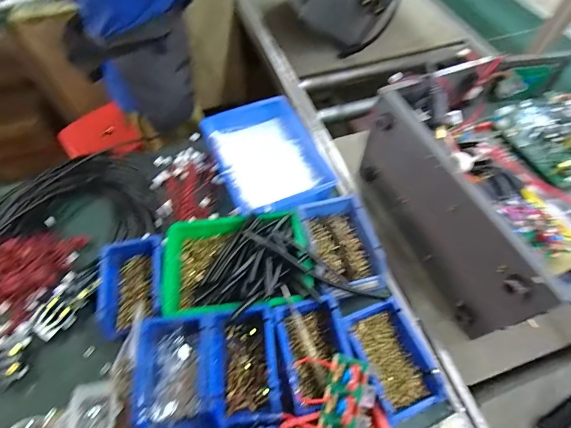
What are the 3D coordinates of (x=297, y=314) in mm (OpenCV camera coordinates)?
(19, 159, 516)

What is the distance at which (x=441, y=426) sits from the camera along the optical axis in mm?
493

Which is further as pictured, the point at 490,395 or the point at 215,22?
the point at 215,22

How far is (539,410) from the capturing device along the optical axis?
523 mm

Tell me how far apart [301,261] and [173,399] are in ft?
0.968

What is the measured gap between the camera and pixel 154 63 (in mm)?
890

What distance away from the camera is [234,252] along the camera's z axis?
58.9 cm

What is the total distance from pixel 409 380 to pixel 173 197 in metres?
0.573

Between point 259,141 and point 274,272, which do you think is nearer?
point 274,272

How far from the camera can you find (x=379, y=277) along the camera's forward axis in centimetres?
58.4

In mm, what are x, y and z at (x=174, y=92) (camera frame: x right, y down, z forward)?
(-335, -366, 987)

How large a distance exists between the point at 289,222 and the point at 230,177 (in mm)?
180

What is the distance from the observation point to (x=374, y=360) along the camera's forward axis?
0.527 meters

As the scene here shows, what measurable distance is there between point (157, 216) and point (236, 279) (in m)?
0.259

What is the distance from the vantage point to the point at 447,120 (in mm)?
566

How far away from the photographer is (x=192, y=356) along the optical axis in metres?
0.534

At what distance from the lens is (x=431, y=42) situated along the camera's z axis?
1061 millimetres

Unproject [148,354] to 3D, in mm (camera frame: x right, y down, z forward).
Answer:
(-219, 225, 525)

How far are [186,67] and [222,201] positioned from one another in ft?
1.644

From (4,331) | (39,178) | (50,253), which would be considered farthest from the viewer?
(39,178)

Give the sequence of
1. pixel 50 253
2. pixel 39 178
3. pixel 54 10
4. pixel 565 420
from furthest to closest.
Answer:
pixel 54 10 > pixel 39 178 > pixel 50 253 > pixel 565 420

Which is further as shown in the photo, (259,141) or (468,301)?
(259,141)

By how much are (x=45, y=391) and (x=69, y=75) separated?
3.857 ft
